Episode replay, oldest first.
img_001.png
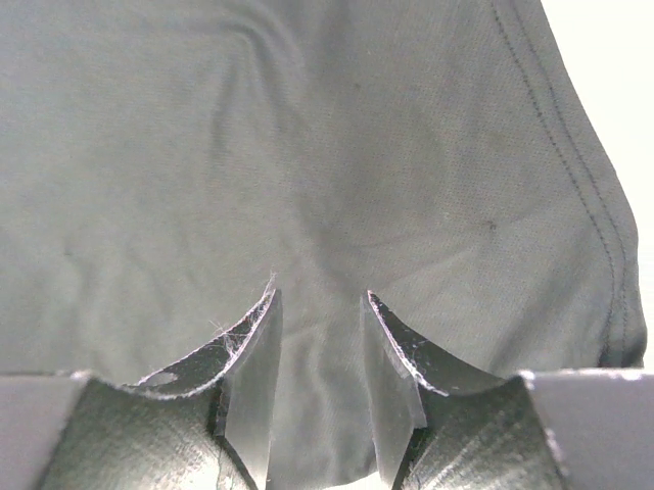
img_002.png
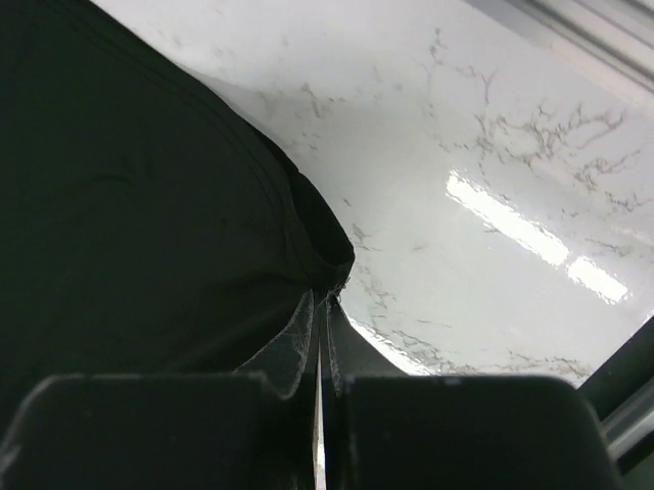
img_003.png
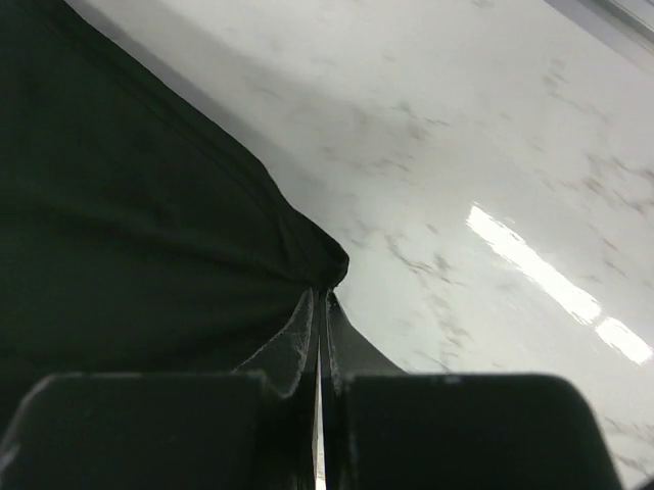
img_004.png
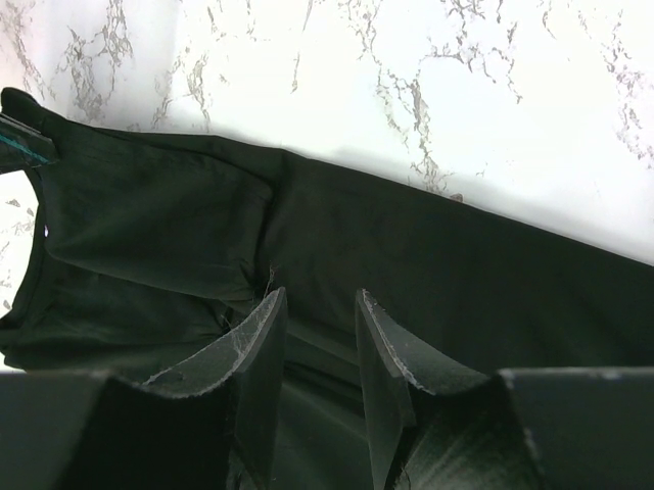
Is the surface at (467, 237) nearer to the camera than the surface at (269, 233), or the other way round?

the surface at (467, 237)

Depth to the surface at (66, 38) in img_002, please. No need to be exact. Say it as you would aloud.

two hundred seventy-four millimetres

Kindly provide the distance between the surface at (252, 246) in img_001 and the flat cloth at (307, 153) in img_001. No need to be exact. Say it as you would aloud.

fifty-three millimetres

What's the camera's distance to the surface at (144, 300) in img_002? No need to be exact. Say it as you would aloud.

two hundred ninety millimetres

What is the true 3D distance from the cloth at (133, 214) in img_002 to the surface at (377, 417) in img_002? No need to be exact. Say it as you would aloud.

two hundred ninety-two millimetres

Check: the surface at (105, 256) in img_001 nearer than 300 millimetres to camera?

yes

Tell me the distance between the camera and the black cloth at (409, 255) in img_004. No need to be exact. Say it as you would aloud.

two hundred twenty-three millimetres

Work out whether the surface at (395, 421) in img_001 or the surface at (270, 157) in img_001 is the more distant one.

the surface at (270, 157) in img_001

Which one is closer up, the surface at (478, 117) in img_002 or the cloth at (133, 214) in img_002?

the surface at (478, 117) in img_002

